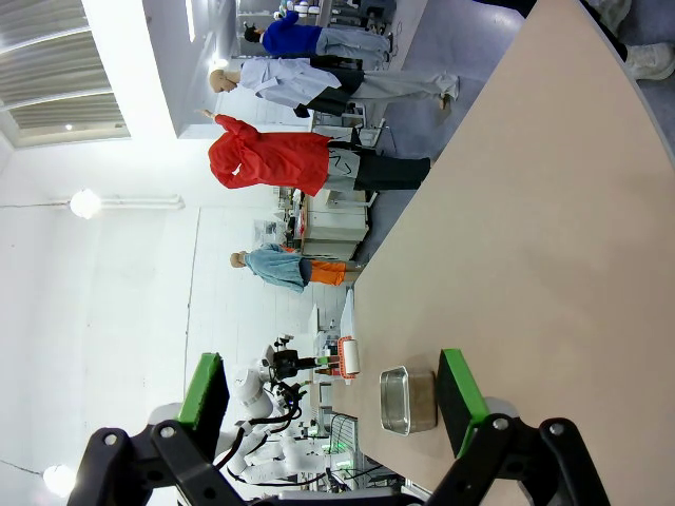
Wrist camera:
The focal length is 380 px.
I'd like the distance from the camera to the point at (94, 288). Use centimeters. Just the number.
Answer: 418.6
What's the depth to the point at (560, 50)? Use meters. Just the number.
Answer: 0.321
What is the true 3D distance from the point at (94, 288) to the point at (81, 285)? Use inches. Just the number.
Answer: 7.3
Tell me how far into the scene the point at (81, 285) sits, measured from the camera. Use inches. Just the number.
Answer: 162.3
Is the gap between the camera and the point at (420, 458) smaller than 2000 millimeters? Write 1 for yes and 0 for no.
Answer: 1
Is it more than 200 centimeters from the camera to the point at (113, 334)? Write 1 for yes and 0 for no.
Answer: 1
